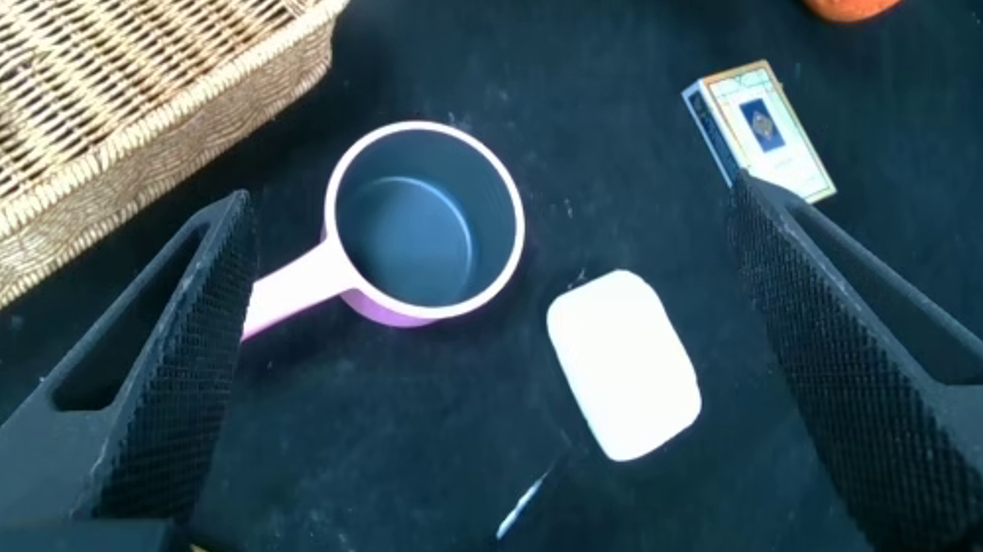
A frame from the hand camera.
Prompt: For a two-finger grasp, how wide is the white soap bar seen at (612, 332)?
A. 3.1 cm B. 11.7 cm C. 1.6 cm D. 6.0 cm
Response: D.

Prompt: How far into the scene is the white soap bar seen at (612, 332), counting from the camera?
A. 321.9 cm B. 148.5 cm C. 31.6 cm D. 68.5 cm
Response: C.

